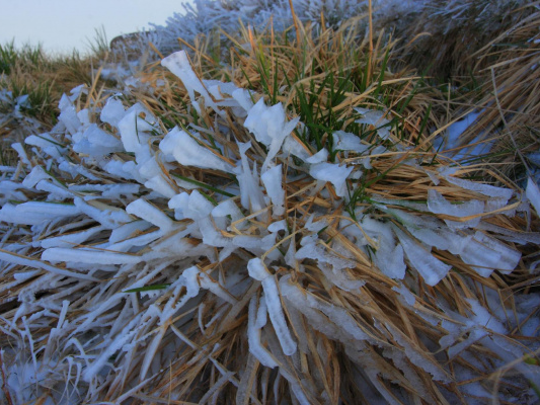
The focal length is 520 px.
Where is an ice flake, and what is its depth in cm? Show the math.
Pixel: (273, 305)
Edges: (255, 258), (292, 353)
Apparent size = sqrt((292 - 255)**2 + (353 - 258)**2) = 102 px
Real size ~ 9.0 cm
Distance = focal length * real size / apparent size = 520 * 9.0 / 102 = 45.9 cm
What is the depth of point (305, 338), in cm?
47.3
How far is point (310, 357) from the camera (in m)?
0.481
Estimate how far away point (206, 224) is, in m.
0.491
